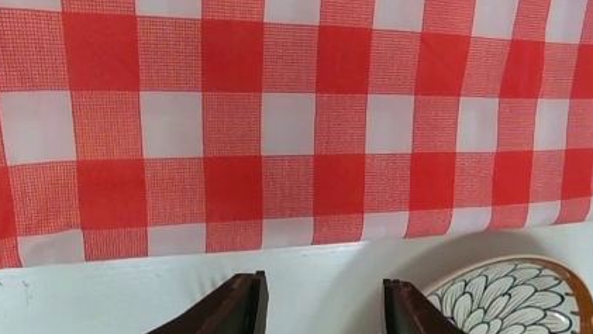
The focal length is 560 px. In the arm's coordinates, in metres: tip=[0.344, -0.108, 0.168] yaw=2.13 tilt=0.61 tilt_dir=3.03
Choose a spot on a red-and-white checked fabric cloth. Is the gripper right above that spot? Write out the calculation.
Red-and-white checked fabric cloth: at (168, 68)
Spot straight below the gripper: (213, 151)
Error right in the image ≈ -0.017 m
Error up in the image ≈ 0.041 m
Image right, in the arm's axes = (cos(yaw), sin(yaw)) = (cos(2.13), sin(2.13)) = (-0.531, 0.848)
Image up, in the arm's axes = (-sin(yaw), cos(yaw)) = (-0.848, -0.531)
Move = error right × image right + error up × image up = -0.017 × (-0.531, 0.848) + 0.041 × (-0.848, -0.531) = (-0.026, -0.036) m
Target = tip + move = (0.344, -0.108) + (-0.026, -0.036) = (0.318, -0.144) m
Length of the move = √((-0.026)² + (-0.036)²) = 0.044 m
Lined up (within 0.02 m)? 0.044 ≥ 0.02, so no
